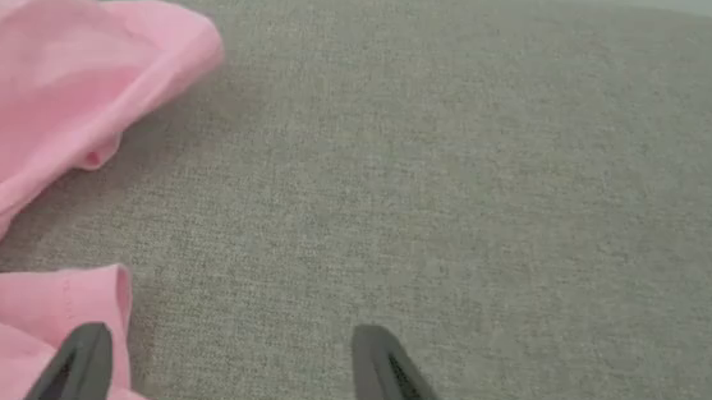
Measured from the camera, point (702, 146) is 28 centimeters away.
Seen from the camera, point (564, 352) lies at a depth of 20 centimeters.
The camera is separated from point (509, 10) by 35 centimeters.
